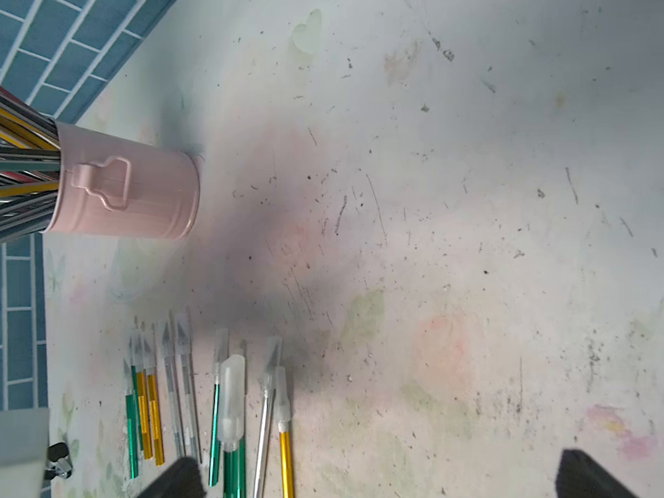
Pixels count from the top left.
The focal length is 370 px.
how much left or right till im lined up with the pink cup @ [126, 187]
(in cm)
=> 22.2 left
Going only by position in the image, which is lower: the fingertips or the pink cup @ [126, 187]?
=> the fingertips
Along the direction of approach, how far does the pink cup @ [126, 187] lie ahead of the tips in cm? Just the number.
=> 26.2
